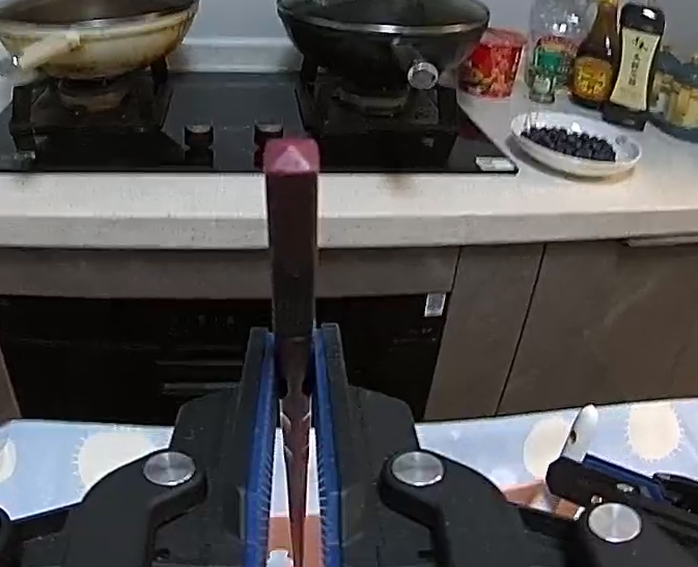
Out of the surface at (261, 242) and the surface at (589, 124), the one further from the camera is the surface at (589, 124).
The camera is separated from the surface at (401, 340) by 86 cm.
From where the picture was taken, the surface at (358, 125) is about 92 cm away.
